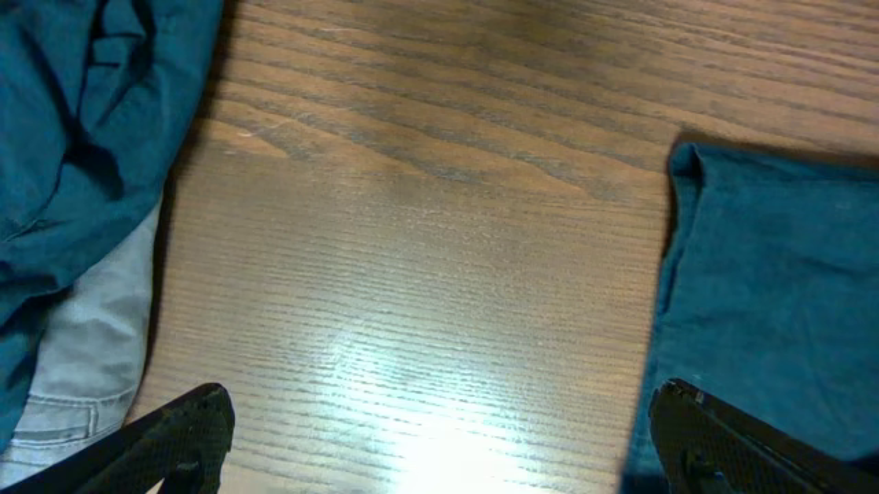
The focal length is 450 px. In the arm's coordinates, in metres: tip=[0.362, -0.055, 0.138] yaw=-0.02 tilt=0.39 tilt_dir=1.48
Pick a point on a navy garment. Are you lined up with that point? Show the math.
Navy garment: at (105, 61)
Going straight down, the gripper lands at: (433, 291)
Error right in the image: about -0.148 m
Error up in the image: about 0.107 m
Image right, in the arm's axes = (cos(yaw), sin(yaw)) = (cos(-0.02), sin(-0.02)) = (1.000, -0.020)
Image up, in the arm's axes = (-sin(yaw), cos(yaw)) = (0.020, 1.000)
Move = error right * image right + error up * image up = -0.148 * (1.000, -0.020) + 0.107 * (0.020, 1.000) = (-0.146, 0.110) m
Goal = tip + move = (0.362, -0.055) + (-0.146, 0.110) = (0.216, 0.055) m
Distance to move = sqrt((-0.146)^2 + 0.110^2) = 0.183 m
Lined up (within 0.02 m)? 0.183 >= 0.02, so no
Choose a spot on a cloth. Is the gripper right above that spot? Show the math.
Cloth: at (92, 345)
Going straight down, the gripper lands at: (433, 291)
Error right in the image: about -0.166 m
Error up in the image: about -0.024 m
Image right, in the arm's axes = (cos(yaw), sin(yaw)) = (cos(-0.02), sin(-0.02)) = (1.000, -0.020)
Image up, in the arm's axes = (-sin(yaw), cos(yaw)) = (0.020, 1.000)
Move = error right * image right + error up * image up = -0.166 * (1.000, -0.020) + (-0.024) * (0.020, 1.000) = (-0.166, -0.021) m
Goal = tip + move = (0.362, -0.055) + (-0.166, -0.021) = (0.196, -0.076) m
Distance to move = sqrt((-0.166)^2 + (-0.021)^2) = 0.167 m
Lined up (within 0.02 m)? 0.167 >= 0.02, so no
